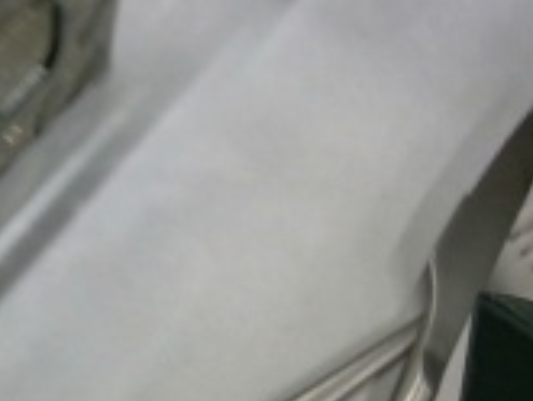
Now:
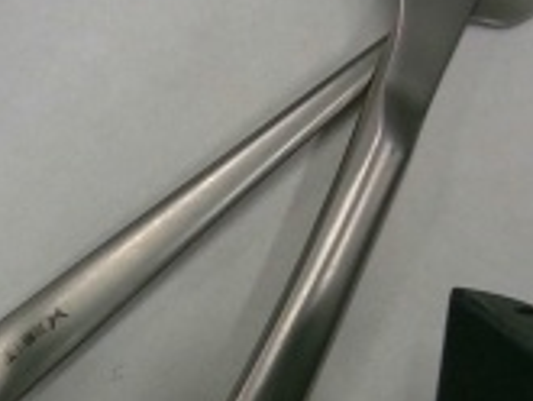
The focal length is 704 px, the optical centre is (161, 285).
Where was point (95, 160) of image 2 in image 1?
[237, 372]
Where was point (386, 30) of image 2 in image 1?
[421, 311]
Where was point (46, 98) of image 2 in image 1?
[208, 328]
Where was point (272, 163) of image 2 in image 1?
[349, 387]
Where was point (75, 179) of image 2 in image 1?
[224, 383]
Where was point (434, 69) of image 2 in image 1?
[451, 339]
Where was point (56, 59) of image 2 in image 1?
[216, 304]
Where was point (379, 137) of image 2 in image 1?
[417, 379]
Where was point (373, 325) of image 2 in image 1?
out of view
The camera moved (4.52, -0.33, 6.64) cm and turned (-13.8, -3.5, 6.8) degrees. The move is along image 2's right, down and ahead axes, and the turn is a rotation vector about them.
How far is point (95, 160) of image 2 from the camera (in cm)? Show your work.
In image 1: (237, 372)
Lens distortion: small
Corrected for the turn = (237, 372) rotated by (13.8, 3.5, -6.8) degrees = (281, 190)
Disparity in x = 281 - 95 = 186 px
Pixels from centre = 281 - 161 = 120 px
Depth = (focal length * move right - pixels from centre * move ahead) / disparity = (704 * 4.52 - 120 * 6.64) / 186 = (3182.08 - 796.8) / 186 = 2385.28 / 186 = 12.8 cm
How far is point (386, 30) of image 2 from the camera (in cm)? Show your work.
In image 1: (421, 311)
Lens distortion: small
Corrected for the turn = (421, 311) rotated by (13.8, 3.5, -6.8) degrees = (470, 102)
Disparity in x = 470 - 386 = 84 px
Pixels from centre = 470 - 161 = 309 px
Depth = (focal length * move right - pixels from centre * move ahead) / disparity = (704 * 4.52 - 309 * 6.64) / 84 = (3182.08 - 2051.76) / 84 = 1130.32 / 84 = 13.5 cm
